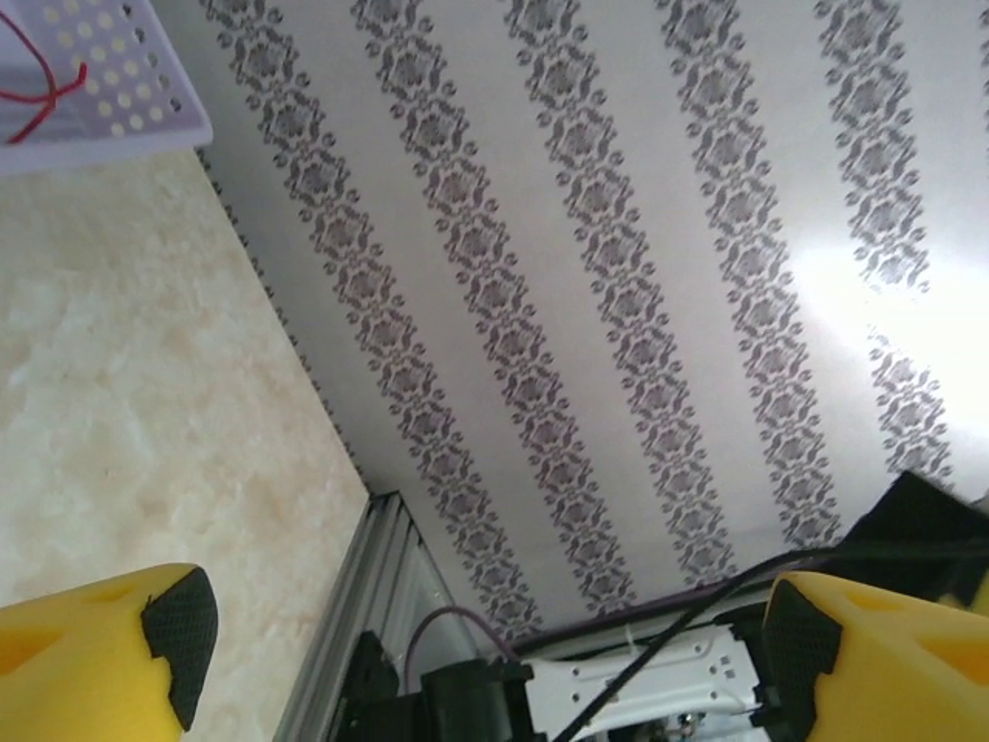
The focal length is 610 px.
| the white basket at pixel (x=139, y=107) lateral displacement relative to the gripper (cm) | left 24 |
| the white basket at pixel (x=139, y=107) forward separation from fingertips along the gripper's axis (cm) | 37 |
